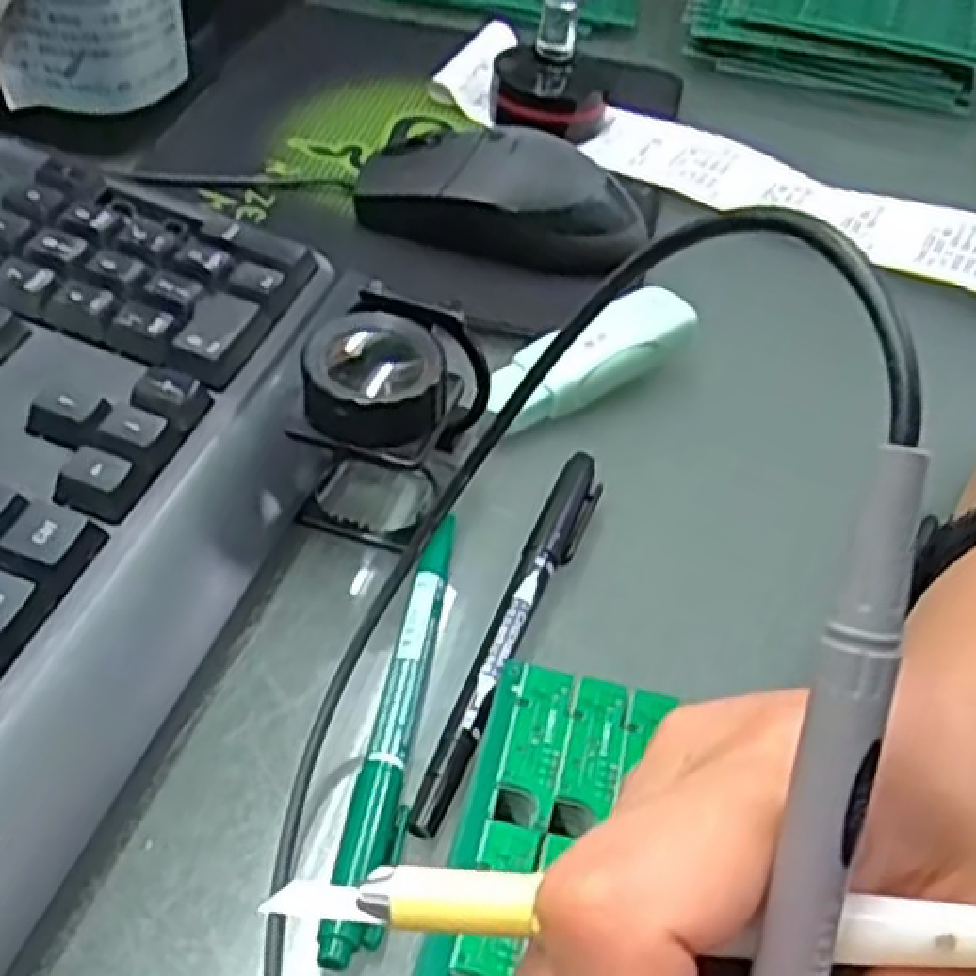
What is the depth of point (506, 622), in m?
0.289
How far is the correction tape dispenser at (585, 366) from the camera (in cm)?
36.4
